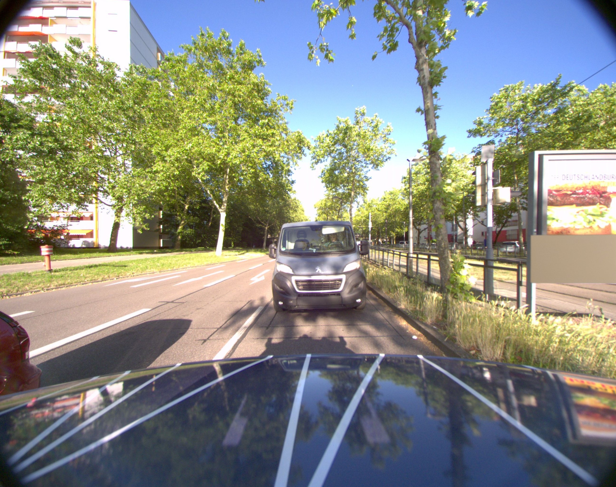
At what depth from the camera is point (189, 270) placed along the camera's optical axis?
15184 millimetres

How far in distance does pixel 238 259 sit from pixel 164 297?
49.8 ft

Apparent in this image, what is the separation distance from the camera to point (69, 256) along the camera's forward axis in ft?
53.6

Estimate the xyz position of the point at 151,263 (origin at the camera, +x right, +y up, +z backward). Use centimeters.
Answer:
(-1084, -121, -1491)

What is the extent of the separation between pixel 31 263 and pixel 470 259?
2923 centimetres

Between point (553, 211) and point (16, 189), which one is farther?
point (16, 189)

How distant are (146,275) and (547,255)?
1559cm

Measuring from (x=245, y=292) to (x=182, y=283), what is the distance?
4.36 meters

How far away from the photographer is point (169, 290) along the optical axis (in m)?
8.68

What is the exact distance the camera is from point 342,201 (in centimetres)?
2659

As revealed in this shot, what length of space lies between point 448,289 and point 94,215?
4970 cm

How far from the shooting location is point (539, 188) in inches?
128

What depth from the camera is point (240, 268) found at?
15942mm

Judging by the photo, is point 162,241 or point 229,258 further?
point 162,241

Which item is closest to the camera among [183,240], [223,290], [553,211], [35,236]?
[553,211]

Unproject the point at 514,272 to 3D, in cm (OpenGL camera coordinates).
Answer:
(336, -44, -353)

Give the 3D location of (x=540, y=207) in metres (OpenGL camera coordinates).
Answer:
(3.44, 0.57, -3.22)

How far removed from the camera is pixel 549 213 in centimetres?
316

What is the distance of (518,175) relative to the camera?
708 inches

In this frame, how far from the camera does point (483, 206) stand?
5.68m

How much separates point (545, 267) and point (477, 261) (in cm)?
1532

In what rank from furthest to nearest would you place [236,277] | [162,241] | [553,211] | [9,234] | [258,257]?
[162,241], [258,257], [9,234], [236,277], [553,211]
